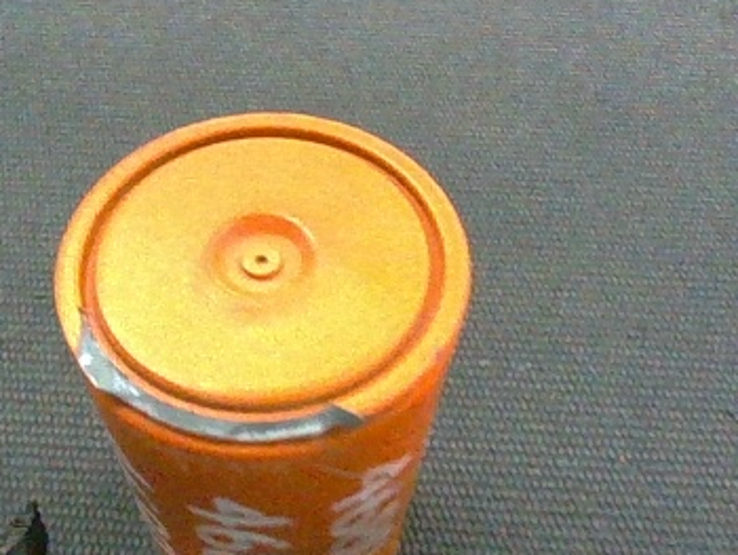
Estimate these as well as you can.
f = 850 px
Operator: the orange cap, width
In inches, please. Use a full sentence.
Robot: To fit around the orange cap, the fingers should spread 1.8 inches.
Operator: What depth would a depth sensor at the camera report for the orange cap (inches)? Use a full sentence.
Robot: Relative to the camera, the orange cap sits at a depth of 3.7 inches.
